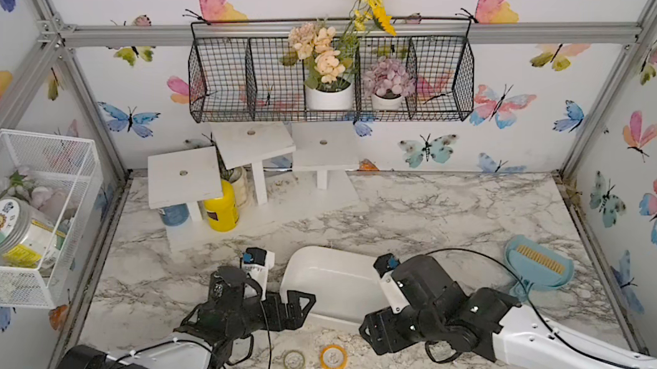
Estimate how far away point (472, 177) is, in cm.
123.3
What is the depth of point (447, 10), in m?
0.950
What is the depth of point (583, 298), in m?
1.003
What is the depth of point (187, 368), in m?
0.618
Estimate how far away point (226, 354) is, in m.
0.709
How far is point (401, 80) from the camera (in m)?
0.895
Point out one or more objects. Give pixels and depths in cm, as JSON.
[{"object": "pale green tape roll", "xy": [294, 361], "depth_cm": 91.2}, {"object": "white pot peach flowers", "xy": [329, 87], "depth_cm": 94.7}, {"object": "round green lid jar", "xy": [6, 224], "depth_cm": 64.1}, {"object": "white tiered stand", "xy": [191, 180], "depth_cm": 101.2}, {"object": "white pot purple flowers", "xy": [387, 81], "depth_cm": 88.7}, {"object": "blue cup", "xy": [177, 214], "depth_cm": 107.8}]
